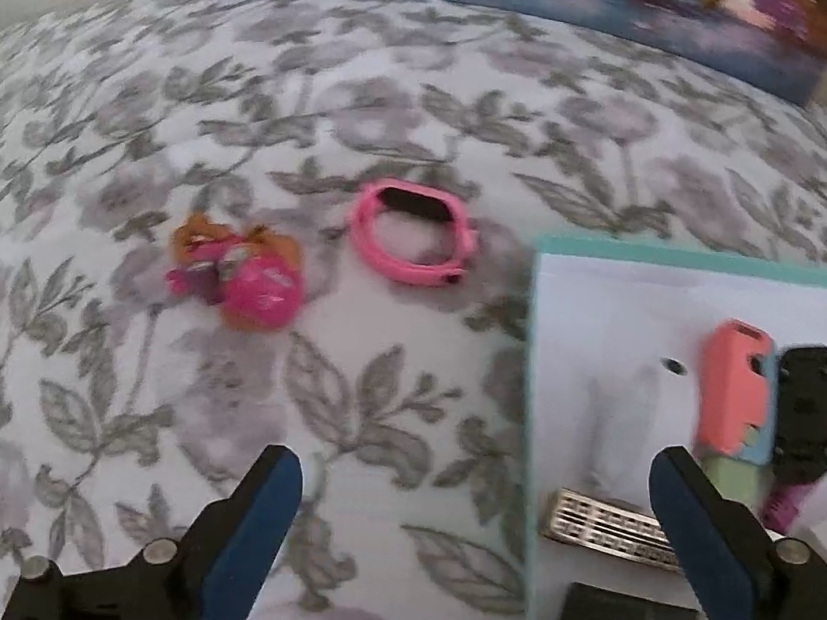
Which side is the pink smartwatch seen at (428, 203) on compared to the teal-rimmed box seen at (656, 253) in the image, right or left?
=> left
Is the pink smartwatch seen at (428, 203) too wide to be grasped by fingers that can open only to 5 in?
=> no
